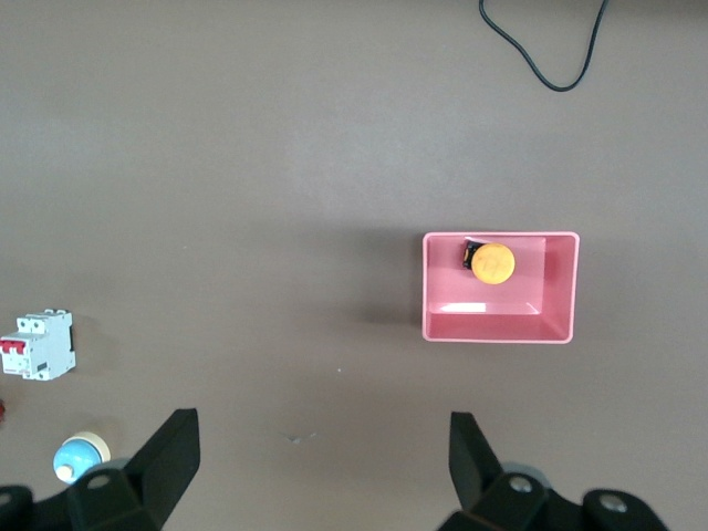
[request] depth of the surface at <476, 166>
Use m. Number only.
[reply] 0.464
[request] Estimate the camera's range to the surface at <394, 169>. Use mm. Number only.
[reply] 474
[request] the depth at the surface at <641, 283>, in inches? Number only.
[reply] 18.3
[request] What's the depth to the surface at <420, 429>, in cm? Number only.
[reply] 51.9
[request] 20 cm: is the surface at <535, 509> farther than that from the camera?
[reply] no
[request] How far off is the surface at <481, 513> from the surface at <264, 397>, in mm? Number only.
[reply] 477
